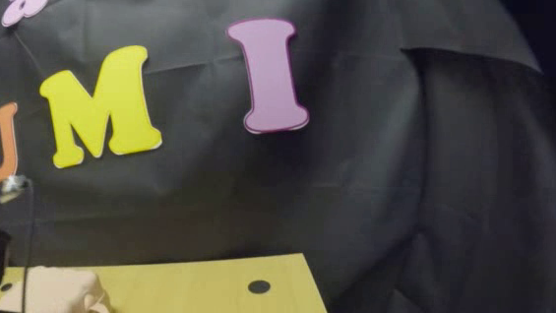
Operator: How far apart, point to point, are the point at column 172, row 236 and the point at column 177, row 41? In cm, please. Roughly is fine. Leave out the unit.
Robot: 59
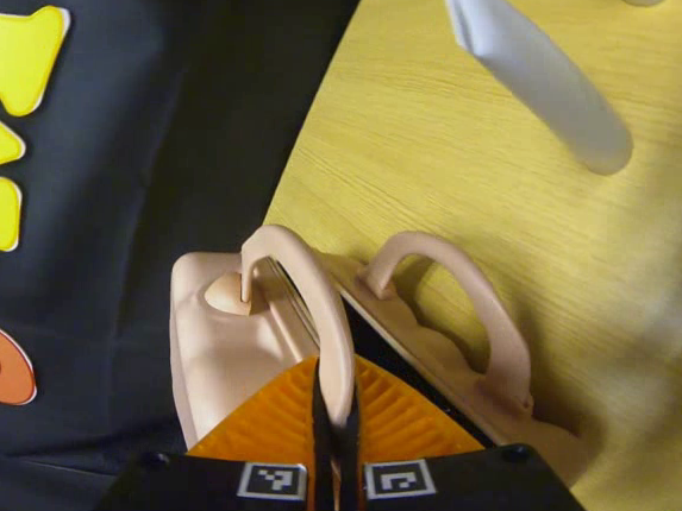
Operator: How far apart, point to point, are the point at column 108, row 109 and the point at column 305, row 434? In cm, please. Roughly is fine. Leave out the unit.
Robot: 36
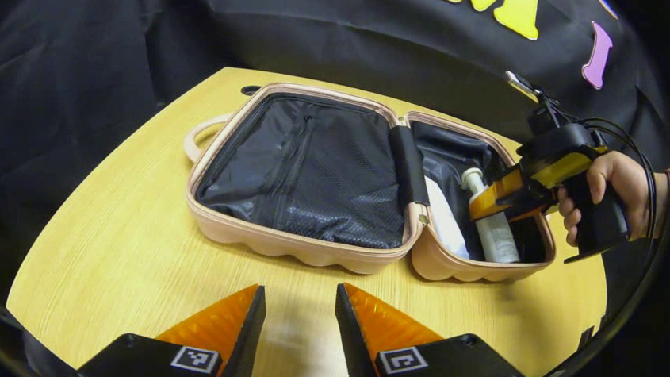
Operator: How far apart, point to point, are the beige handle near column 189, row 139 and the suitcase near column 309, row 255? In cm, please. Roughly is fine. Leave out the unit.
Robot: 20
